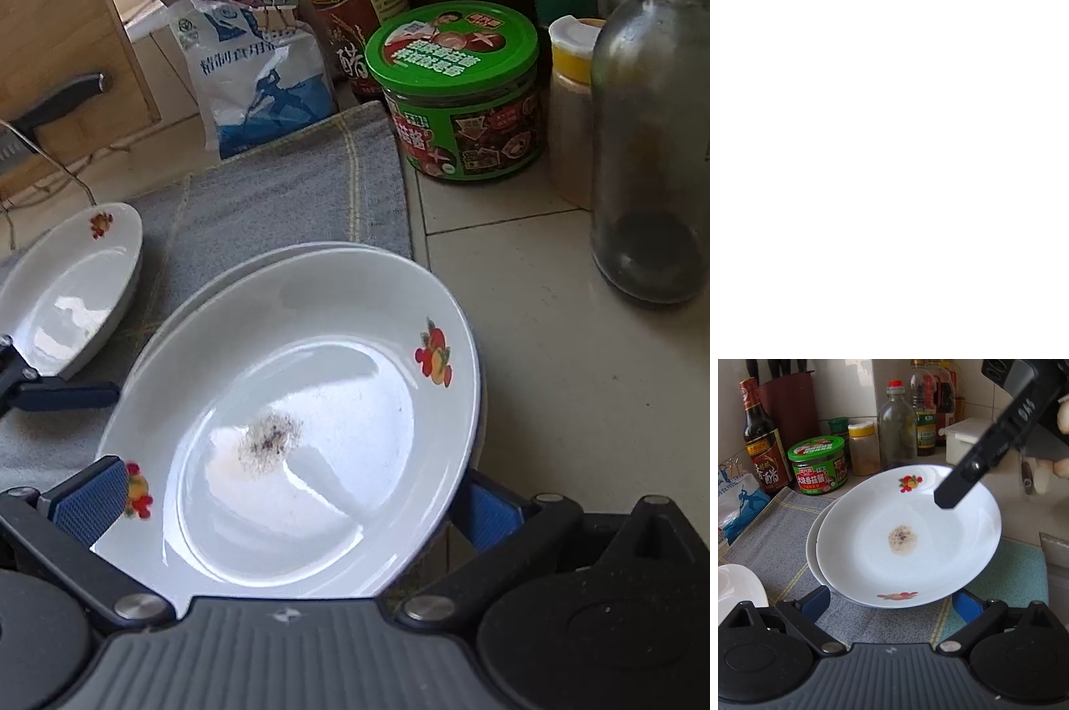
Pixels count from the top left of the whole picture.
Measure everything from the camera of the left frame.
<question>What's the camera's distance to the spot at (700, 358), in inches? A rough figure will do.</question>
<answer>~7 inches</answer>
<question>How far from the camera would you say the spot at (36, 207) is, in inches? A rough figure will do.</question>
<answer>~19 inches</answer>
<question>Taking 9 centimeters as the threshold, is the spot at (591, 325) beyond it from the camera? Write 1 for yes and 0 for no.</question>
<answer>1</answer>
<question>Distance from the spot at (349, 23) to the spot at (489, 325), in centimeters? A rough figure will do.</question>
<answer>~22 centimeters</answer>
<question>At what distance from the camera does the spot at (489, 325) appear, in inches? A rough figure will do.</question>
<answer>~9 inches</answer>
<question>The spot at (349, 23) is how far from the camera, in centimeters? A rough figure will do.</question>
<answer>~27 centimeters</answer>
